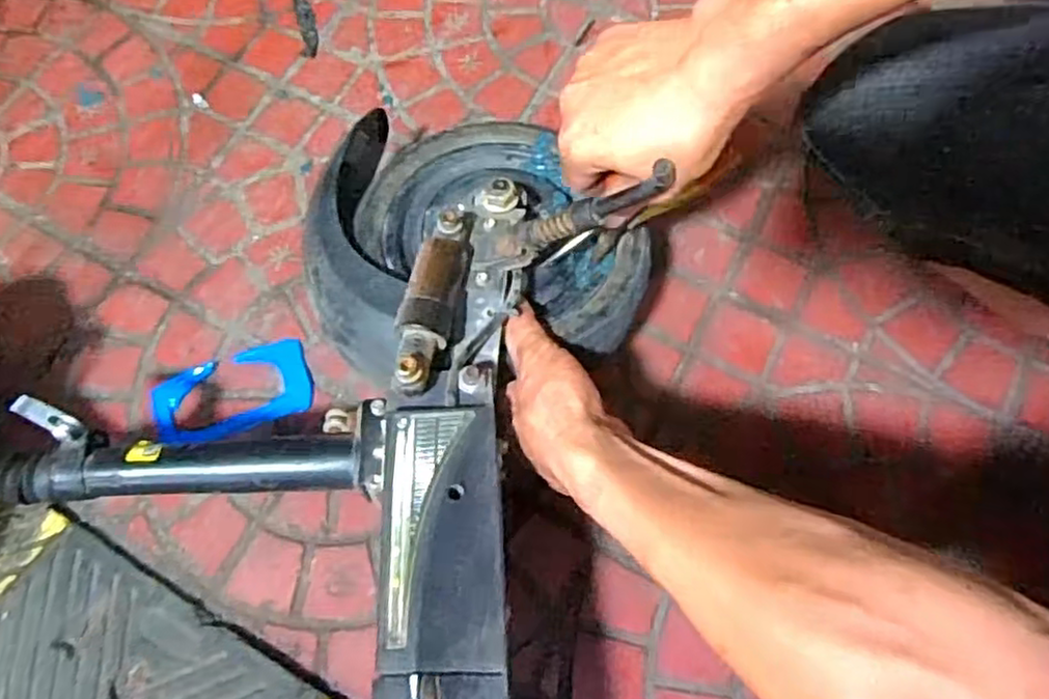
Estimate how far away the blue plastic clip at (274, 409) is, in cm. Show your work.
Edge pixels: (152, 421), (309, 368)
Actual size ≈ 14.6 cm
Apparent size = √((309 - 152)² + (421 - 368)²) = 166 px
Focal length ≈ 720 px
Distance = focal length × actual size / apparent size = 720 × 14.6 / 166 = 63.3 cm
